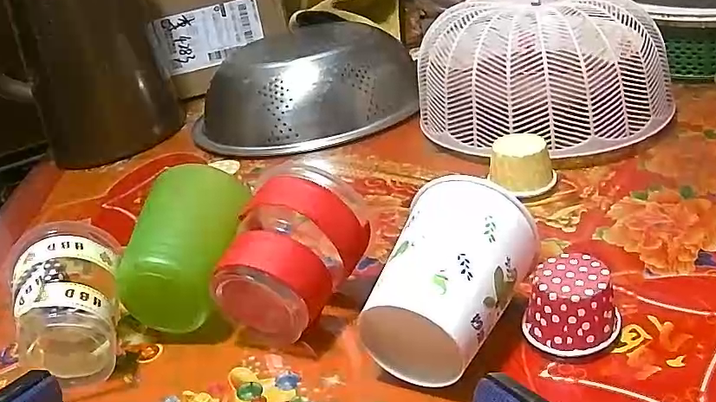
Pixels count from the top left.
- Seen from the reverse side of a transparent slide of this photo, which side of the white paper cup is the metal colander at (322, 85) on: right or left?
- Right.
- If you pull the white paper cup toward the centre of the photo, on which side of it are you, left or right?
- Left.
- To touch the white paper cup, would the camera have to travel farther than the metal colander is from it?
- No.
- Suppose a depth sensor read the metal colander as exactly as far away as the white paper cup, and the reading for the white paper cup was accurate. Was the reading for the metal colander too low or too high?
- Too low.
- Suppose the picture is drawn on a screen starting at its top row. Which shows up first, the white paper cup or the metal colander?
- The metal colander.
